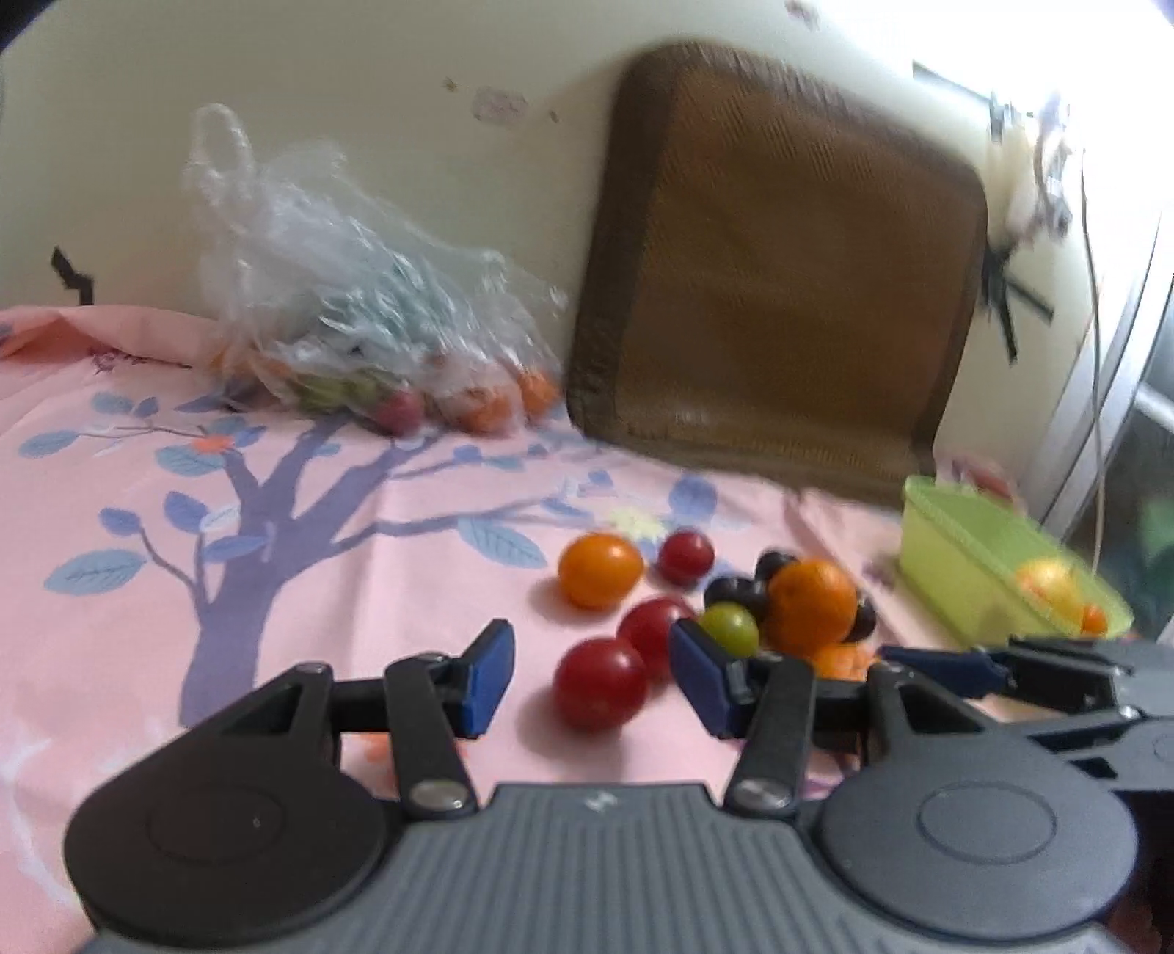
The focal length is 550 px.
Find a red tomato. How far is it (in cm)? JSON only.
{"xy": [601, 677], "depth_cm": 15.6}
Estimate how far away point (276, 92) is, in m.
0.253
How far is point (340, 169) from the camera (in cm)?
28.2
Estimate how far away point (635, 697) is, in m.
0.158
